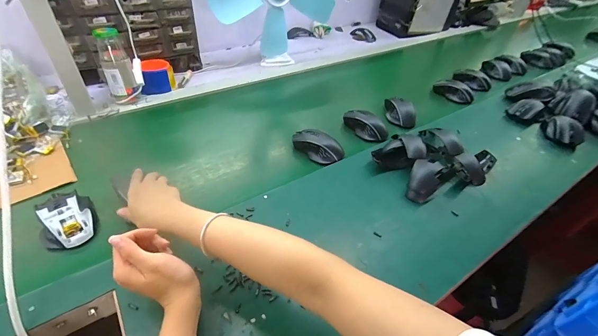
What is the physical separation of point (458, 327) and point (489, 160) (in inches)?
18.90

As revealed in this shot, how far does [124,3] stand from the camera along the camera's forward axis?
707 millimetres

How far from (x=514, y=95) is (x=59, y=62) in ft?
3.757

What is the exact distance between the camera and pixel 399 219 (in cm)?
51.1

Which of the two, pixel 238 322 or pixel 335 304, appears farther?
pixel 238 322

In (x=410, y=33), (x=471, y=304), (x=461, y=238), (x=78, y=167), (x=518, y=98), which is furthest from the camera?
(x=410, y=33)

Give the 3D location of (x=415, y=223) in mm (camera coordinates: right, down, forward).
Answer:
(198, 95, 511)

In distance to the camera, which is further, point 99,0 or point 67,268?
point 99,0

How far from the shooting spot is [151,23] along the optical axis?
29.97 inches

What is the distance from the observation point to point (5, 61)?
2.324ft

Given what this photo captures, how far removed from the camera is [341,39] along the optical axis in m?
1.279

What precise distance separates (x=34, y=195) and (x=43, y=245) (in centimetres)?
12.2

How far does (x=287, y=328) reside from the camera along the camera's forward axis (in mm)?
379

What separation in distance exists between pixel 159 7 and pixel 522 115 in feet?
3.222

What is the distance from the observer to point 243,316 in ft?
1.267

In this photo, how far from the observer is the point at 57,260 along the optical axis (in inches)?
16.93

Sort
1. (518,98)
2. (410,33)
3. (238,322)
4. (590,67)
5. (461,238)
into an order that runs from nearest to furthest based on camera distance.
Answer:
(238,322) → (461,238) → (518,98) → (590,67) → (410,33)

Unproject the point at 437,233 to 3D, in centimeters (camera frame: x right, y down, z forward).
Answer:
(23.6, 11.1, 50.9)

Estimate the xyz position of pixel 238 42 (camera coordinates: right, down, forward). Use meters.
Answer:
(-0.214, -0.450, 1.067)

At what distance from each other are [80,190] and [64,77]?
0.261 meters

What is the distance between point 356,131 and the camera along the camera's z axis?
0.722 metres

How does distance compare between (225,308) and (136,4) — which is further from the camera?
(136,4)

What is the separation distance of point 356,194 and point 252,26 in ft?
2.725
